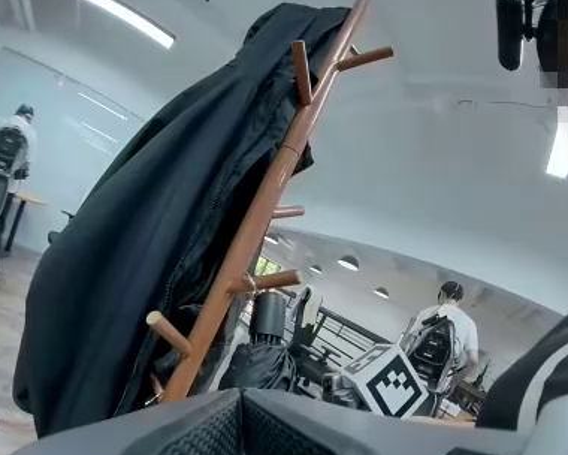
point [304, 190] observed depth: 4.78 m
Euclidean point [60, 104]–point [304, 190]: 4.64 m
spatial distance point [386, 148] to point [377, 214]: 1.07 m
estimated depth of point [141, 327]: 0.23 m
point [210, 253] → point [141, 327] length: 0.14 m
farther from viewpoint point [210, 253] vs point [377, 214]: point [377, 214]
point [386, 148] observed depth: 3.49 m
